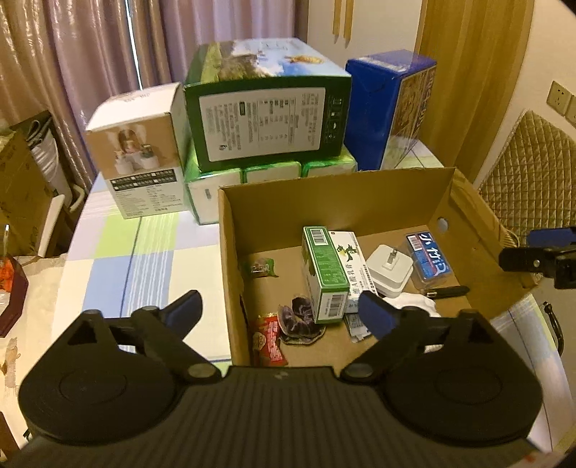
**Question:** Is the spot at <166, 334> less than 100 millimetres from the camera?
**Answer:** Yes.

**Question:** Is the spot at <214, 141> less than 510 millimetres from the camera?
**Answer:** Yes.

**Question:** Is the spot at <398, 319> less than 40 millimetres from the camera?
**Answer:** No.

**Question:** Is the spot at <208, 41> less than 510 millimetres from the camera?
**Answer:** No.

